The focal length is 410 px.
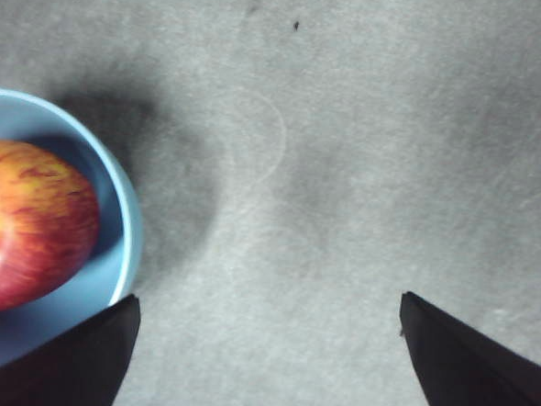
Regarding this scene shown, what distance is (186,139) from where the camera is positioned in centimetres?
21.9

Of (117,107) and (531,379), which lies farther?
(117,107)

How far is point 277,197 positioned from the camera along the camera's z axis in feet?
0.709

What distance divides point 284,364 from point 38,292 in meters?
0.122

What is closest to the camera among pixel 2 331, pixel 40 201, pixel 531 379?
pixel 531 379

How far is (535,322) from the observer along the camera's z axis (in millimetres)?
208

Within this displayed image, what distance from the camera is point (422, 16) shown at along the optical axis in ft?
0.696

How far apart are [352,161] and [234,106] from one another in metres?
0.068

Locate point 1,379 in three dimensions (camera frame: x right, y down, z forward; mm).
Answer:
(-50, 33, 77)

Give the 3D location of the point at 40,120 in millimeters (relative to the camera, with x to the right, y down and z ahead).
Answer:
(-106, -38, 193)

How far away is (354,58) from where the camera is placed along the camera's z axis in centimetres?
21.4

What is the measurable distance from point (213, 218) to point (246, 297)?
0.148 ft

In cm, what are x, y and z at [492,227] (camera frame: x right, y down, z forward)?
(11.2, 1.2, 20.9)

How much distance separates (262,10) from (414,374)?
7.99 inches

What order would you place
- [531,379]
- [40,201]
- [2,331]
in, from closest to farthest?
[531,379] < [40,201] < [2,331]

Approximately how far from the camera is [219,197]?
218 mm

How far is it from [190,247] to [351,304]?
8.9 cm

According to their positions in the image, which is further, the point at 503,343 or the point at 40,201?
the point at 503,343

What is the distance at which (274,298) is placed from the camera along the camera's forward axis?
0.216 metres

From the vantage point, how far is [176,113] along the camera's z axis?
0.219m

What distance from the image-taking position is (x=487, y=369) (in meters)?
0.081

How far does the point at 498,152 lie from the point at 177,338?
0.191 m
